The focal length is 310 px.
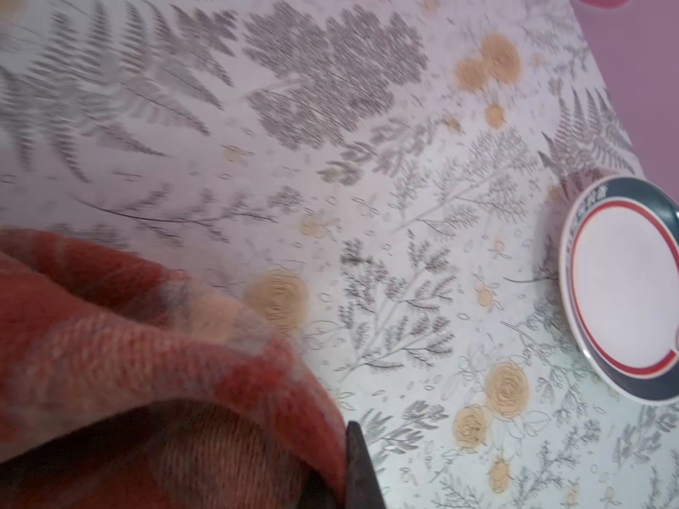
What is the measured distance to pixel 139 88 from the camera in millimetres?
195

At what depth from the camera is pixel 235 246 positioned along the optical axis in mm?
196

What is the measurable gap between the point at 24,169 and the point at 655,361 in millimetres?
473

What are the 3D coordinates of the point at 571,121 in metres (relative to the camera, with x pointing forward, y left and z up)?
(0.294, -0.219, 0.117)

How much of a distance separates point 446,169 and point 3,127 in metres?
0.279

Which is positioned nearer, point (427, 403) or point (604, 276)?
point (427, 403)

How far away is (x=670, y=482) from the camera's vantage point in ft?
0.856

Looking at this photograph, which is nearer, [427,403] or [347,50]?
[427,403]

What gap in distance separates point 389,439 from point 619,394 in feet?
0.701

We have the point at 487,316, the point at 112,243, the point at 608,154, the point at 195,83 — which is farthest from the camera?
the point at 608,154

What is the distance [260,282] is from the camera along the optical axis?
7.73 inches

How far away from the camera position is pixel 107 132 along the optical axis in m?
0.187

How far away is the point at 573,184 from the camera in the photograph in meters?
0.282

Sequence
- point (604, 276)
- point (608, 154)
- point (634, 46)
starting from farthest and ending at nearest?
point (634, 46) > point (608, 154) > point (604, 276)

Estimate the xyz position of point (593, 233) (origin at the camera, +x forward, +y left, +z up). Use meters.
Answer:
(0.268, -0.221, 0.017)

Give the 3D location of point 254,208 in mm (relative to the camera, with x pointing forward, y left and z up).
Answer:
(202, 55, 27)

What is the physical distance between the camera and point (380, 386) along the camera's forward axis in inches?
8.13

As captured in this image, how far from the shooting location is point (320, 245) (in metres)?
0.211

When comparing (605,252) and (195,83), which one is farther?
(605,252)

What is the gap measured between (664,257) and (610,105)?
0.148 m

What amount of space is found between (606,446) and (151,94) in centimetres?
41.6

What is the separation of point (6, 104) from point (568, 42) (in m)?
0.449

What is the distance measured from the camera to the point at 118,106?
0.191m
